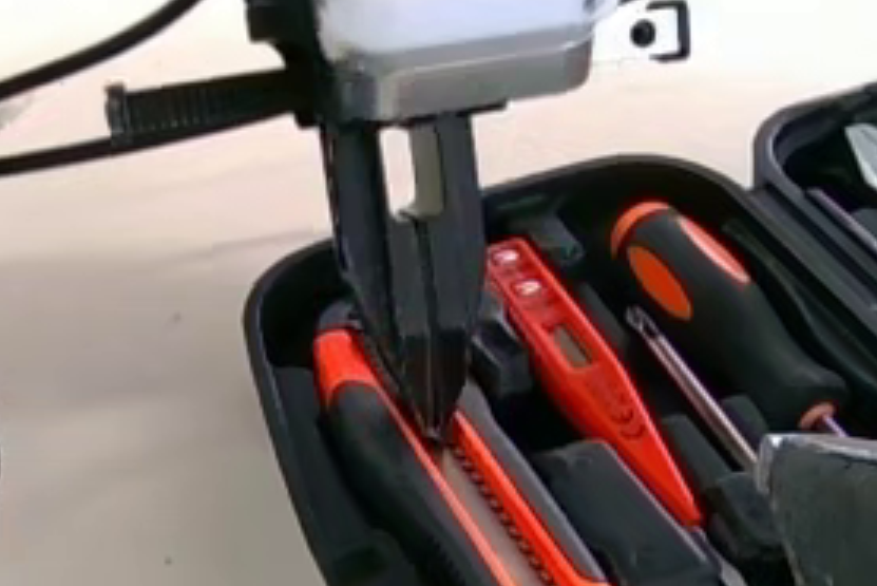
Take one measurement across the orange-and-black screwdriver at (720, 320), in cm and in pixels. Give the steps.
Actual size ~ 2.4 cm
Endpoints: (684, 352), (758, 288)
Apparent size = sqrt((758 - 684)**2 + (352 - 288)**2) = 98 px
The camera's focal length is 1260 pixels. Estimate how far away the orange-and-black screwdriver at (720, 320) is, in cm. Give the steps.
Distance from the camera = focal length * actual size / apparent size = 1260 * 2.4 / 98 = 30.9 cm
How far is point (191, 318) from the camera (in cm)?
36.0
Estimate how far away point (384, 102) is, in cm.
22.0
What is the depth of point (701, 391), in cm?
29.2
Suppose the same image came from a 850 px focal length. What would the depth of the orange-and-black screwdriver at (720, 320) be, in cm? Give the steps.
Distance from the camera = focal length * actual size / apparent size = 850 * 2.4 / 98 = 20.8 cm
